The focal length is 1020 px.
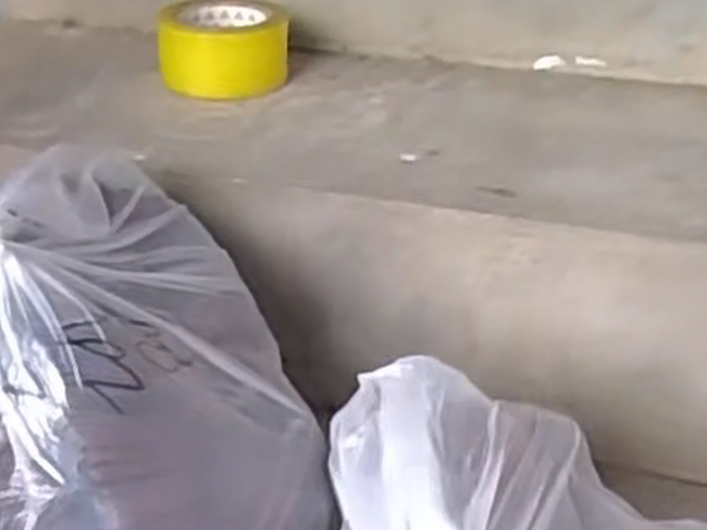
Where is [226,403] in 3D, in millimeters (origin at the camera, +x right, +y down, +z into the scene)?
(-65, 71, 511)

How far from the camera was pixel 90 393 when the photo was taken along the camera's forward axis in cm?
44.8

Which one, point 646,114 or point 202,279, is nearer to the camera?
point 202,279

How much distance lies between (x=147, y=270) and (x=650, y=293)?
0.316m

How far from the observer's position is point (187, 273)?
575 mm

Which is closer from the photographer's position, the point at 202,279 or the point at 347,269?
the point at 202,279

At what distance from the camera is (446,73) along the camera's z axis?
901 mm

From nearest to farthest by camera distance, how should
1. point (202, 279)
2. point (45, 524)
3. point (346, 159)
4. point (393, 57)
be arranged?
point (45, 524), point (202, 279), point (346, 159), point (393, 57)

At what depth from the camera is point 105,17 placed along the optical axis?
3.221 feet

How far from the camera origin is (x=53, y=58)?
2.925 feet

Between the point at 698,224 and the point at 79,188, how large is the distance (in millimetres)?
380

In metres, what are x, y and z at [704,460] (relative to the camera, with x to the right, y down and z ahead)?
(0.233, 0.131, 0.704)

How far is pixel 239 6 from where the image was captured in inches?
34.32

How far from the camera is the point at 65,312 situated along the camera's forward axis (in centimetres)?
46.5

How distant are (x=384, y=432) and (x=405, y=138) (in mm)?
310

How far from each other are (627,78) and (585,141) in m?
0.144

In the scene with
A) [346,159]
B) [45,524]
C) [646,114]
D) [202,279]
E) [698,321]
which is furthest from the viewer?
[646,114]

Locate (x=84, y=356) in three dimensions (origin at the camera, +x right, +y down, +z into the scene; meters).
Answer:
(-0.122, 0.041, 0.451)

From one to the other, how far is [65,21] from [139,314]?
55.0 centimetres

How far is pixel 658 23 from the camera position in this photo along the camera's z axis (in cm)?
85.3

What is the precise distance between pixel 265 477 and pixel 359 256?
0.213m

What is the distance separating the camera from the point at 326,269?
2.312 feet

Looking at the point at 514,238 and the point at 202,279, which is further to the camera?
the point at 514,238
